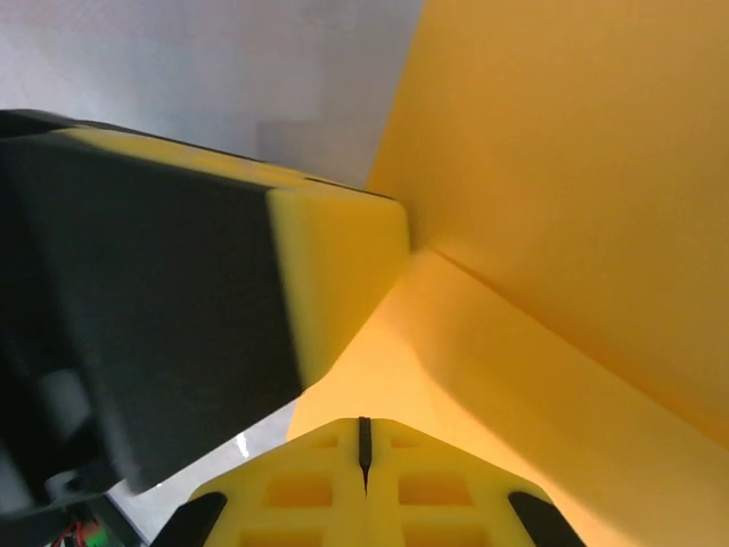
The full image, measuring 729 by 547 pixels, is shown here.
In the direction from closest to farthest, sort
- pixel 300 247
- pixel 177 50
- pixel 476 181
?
pixel 300 247
pixel 476 181
pixel 177 50

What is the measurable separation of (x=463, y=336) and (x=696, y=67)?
6.3cm

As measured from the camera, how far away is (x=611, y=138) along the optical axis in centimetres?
7.4

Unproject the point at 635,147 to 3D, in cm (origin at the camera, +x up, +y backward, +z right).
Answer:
(2.1, -7.2, 4.5)

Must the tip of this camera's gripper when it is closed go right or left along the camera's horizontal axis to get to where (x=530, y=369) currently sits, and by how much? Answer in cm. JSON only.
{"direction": "right", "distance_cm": 3.5}

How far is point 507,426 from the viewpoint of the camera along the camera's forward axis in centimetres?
10.2

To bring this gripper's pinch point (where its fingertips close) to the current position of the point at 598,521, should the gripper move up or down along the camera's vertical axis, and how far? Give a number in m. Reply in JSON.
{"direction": "down", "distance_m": 0.018}

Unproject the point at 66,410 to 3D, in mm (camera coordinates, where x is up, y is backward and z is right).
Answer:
(-22, -73, -48)

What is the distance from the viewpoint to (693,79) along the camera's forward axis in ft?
0.215

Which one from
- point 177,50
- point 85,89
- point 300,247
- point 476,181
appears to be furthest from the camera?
point 85,89

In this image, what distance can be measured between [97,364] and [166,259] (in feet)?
0.062

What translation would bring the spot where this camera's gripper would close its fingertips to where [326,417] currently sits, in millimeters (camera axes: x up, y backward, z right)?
(-10, -47, -12)

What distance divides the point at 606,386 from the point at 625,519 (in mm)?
30

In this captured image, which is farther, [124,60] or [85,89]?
[85,89]

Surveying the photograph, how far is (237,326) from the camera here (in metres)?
0.069

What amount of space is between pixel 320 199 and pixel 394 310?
4.9cm

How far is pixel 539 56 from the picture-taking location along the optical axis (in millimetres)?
77

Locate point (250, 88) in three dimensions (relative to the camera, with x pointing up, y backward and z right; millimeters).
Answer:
(50, -120, -29)

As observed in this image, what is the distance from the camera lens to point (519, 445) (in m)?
0.101

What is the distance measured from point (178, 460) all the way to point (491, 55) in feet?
0.295

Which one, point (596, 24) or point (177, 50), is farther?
point (177, 50)

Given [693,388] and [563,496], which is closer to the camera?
[693,388]

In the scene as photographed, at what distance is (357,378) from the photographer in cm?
12.7

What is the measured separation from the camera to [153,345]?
2.61 inches

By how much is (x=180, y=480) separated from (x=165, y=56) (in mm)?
195

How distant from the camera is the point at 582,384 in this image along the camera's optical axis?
0.290ft

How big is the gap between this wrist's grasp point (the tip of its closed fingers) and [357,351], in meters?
0.034
